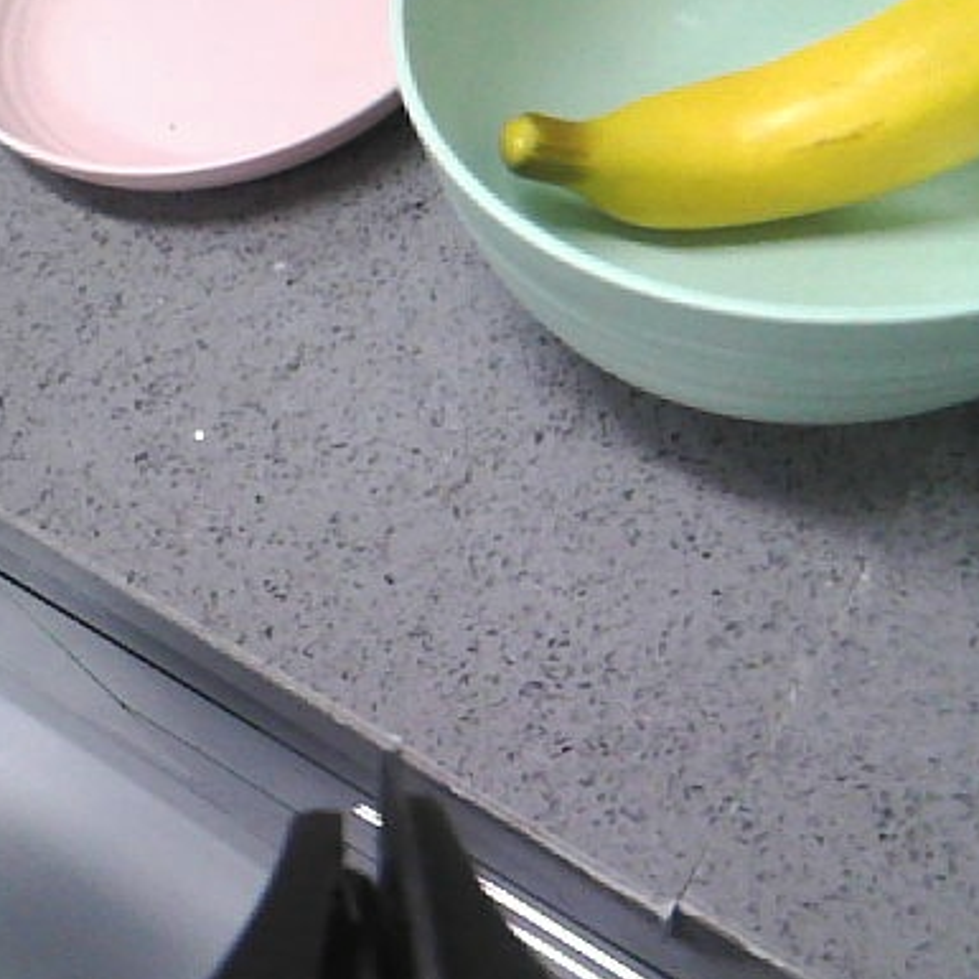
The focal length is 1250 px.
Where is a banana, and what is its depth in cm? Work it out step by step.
Pixel: (962, 67)
Opposite edges: (826, 40), (876, 194)
Size in the image = sqrt((876 - 826)^2 + (194 - 40)^2) = 162 px
Physical size ≈ 3.9 cm
Depth = focal length * physical size / size in the image = 1250 * 3.9 / 162 = 30.1 cm
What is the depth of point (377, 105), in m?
0.369
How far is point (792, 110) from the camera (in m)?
0.306
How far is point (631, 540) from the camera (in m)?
0.318
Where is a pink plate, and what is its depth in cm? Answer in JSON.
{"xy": [128, 82], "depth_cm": 42.5}
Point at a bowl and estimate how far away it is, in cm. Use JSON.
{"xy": [855, 329], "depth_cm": 22.5}
